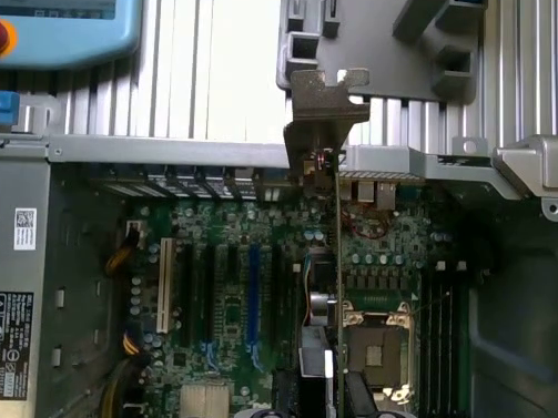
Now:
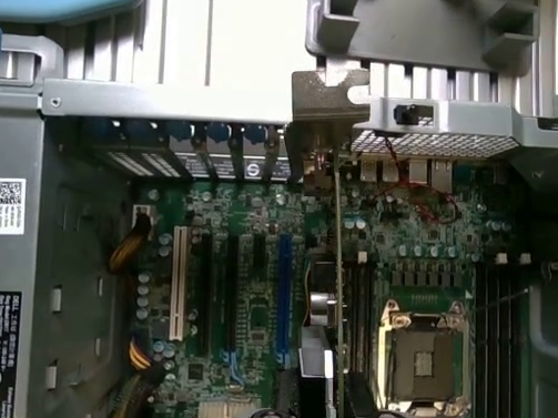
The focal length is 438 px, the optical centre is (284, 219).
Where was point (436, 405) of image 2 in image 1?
[384, 391]
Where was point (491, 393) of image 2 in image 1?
[434, 381]
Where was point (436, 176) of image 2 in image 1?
[381, 196]
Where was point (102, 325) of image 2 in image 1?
[100, 319]
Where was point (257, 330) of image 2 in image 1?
[231, 325]
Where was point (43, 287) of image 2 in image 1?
[50, 289]
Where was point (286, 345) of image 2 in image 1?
[255, 338]
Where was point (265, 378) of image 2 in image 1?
[238, 366]
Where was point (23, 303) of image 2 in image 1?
[35, 300]
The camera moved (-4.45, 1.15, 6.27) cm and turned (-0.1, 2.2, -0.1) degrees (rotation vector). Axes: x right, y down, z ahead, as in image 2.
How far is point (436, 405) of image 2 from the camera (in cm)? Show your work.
Same point in image 1: (384, 391)
Lens distortion: small
With the camera's turn undone = (384, 391) rotated by (0.1, -2.2, 0.1) degrees = (366, 389)
Shift in x = 366 - 436 = -70 px
Pixels from centre = 366 - 284 = 82 px
Depth = (focal length × move right - pixels from centre × move ahead) / shift = (438 × (-4.45) - 82 × 6.27) / (-70) = (-1949.1 - 514.14) / (-70) = -2463.24 / (-70) = 35.2 cm
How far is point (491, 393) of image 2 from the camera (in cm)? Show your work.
Same point in image 1: (434, 381)
Lens distortion: small
With the camera's turn undone = (434, 381) rotated by (0.1, -2.2, 0.1) degrees = (415, 378)
Shift in x = 415 - 491 = -76 px
Pixels from centre = 415 - 284 = 131 px
Depth = (focal length × move right - pixels from centre × move ahead) / shift = (438 × (-4.45) - 131 × 6.27) / (-76) = (-1949.1 - 821.37) / (-76) = -2770.47 / (-76) = 36.5 cm
